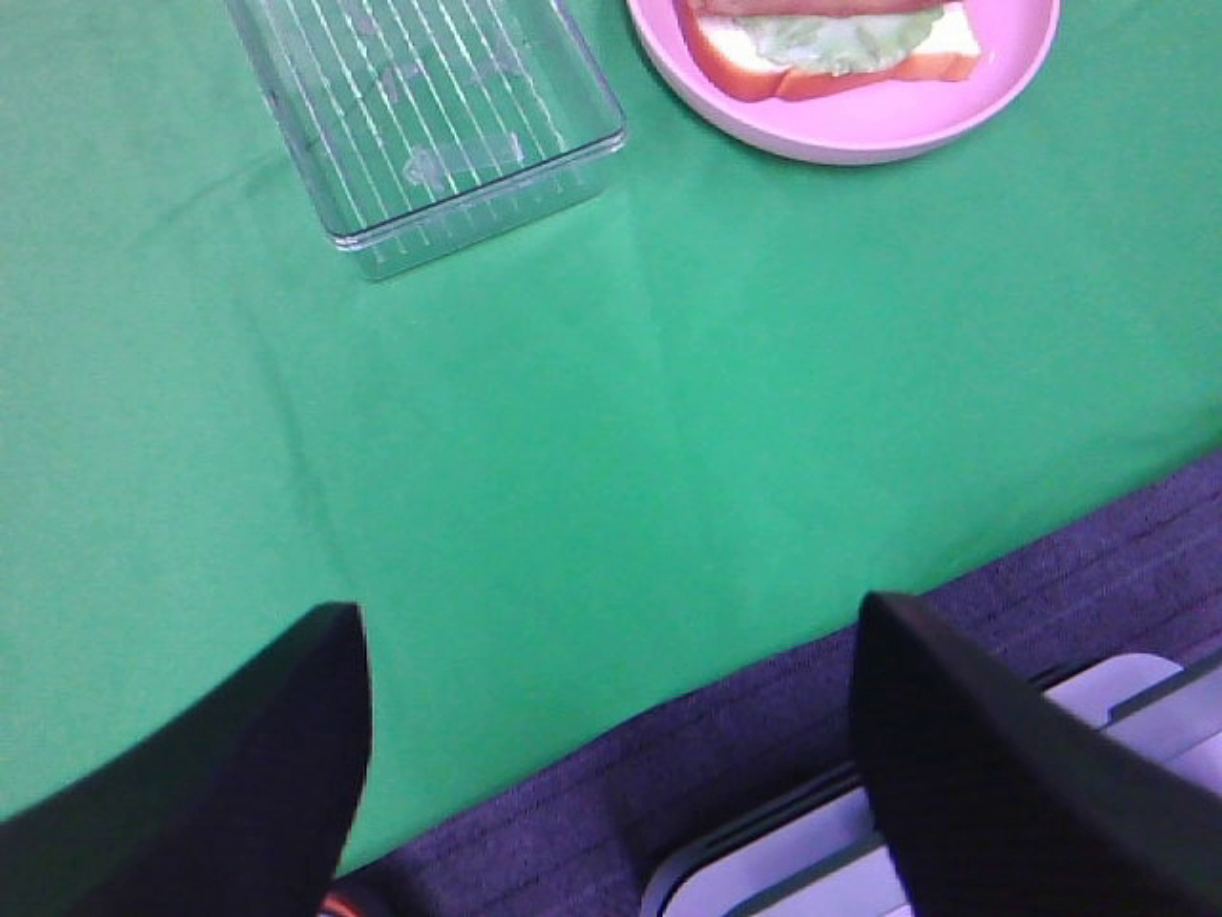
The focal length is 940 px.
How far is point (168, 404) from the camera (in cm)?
39.8
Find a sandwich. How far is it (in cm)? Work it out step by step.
Location: (760, 48)
Edge pixels: (690, 50), (980, 50)
Size in pixels = 980 - 690 = 290 px
Physical size: about 13.7 cm
Distance from the camera = focal length * physical size / size in pixels = 940 * 13.7 / 290 = 44.4 cm
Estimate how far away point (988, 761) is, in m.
0.085
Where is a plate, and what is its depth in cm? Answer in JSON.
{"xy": [884, 123], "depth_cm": 45.5}
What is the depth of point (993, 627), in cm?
114.7
